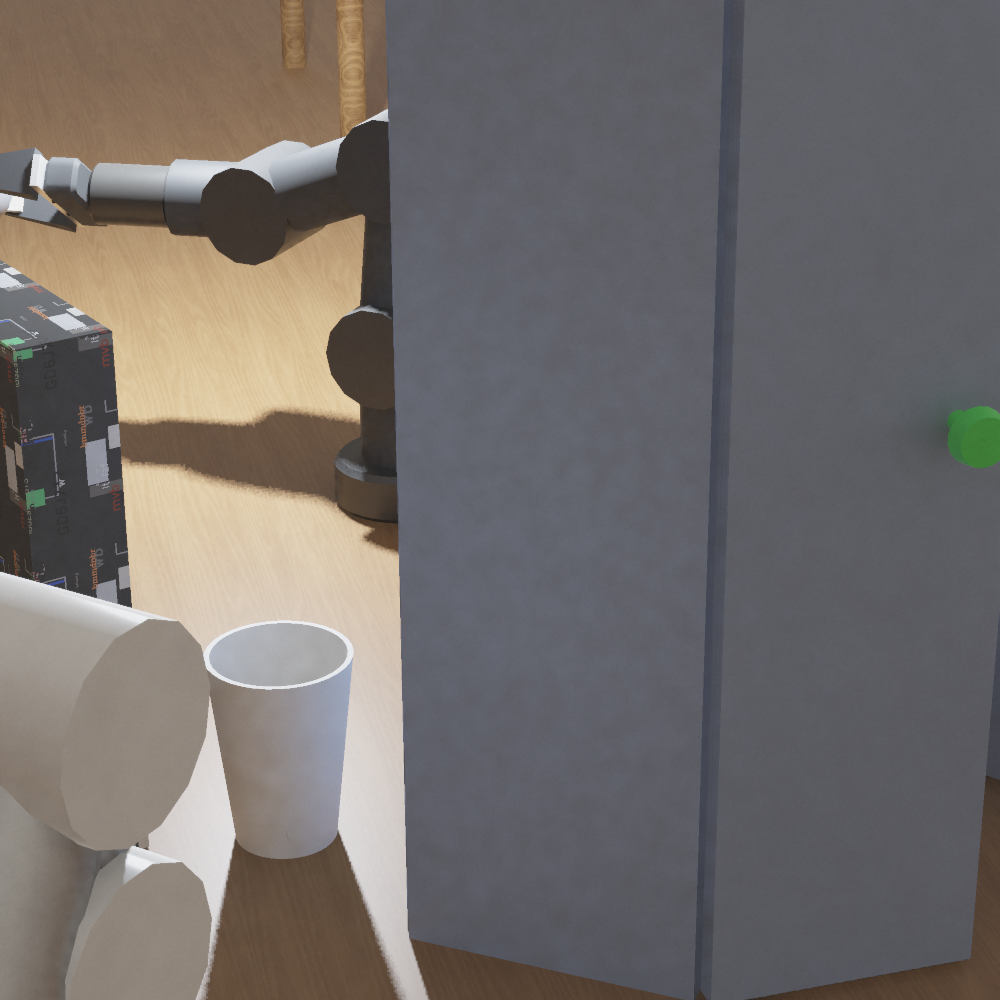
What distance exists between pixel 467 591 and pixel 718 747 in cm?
13.8

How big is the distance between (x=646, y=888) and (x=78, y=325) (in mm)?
392

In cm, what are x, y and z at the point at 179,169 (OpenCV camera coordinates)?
(-22.9, -23.6, 178.8)

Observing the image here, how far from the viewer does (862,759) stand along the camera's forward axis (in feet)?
3.866

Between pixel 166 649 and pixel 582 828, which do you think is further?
pixel 582 828

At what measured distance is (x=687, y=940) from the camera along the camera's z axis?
3.954 ft

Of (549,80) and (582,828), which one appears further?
(582,828)

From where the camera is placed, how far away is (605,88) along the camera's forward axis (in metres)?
1.055

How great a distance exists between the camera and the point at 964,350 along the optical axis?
110.7 cm

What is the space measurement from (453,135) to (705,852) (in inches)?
14.23

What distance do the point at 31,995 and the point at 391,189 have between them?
1.295ft

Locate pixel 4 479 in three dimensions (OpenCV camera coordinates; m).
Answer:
(-0.249, -0.010, 1.256)

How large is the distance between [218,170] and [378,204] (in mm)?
182

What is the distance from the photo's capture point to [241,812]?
1335mm

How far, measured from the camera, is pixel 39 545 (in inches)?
49.18

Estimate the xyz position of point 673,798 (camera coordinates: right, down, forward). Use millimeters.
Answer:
(82, 141, 1177)

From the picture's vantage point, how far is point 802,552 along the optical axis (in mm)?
1124

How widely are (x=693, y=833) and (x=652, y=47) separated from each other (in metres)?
0.374

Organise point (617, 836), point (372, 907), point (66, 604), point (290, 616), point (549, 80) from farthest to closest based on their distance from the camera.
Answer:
point (290, 616) → point (372, 907) → point (617, 836) → point (549, 80) → point (66, 604)

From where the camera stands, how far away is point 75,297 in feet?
7.173

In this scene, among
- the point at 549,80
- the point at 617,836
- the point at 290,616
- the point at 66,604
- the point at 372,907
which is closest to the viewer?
the point at 66,604

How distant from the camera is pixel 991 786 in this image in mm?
1406
